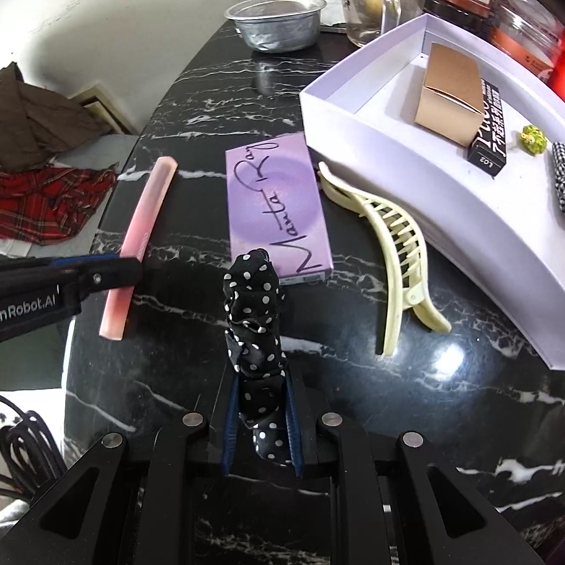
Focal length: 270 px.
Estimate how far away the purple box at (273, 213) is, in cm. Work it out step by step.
Actual size ≈ 5.0 cm
Opposite edges: (229, 222), (320, 204)
Apparent size = sqrt((320 - 229)^2 + (222 - 204)^2) = 93 px
Distance = focal length * actual size / apparent size = 270 * 5.0 / 93 = 14.5 cm
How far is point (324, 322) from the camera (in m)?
0.137
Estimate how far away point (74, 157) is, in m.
0.535
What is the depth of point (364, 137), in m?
0.099
